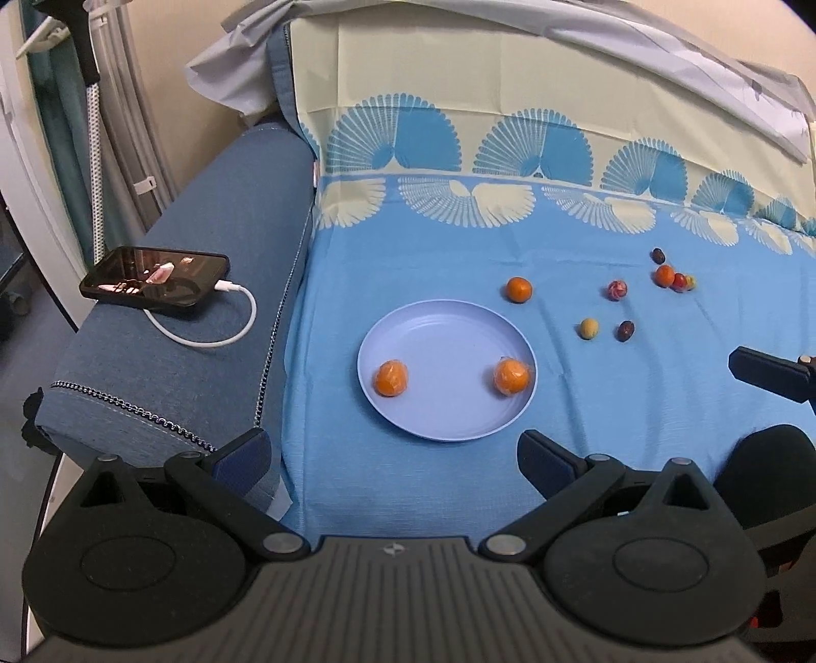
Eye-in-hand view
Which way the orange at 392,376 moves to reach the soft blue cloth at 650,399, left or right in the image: right.
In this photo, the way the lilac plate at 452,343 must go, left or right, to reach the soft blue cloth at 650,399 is right.
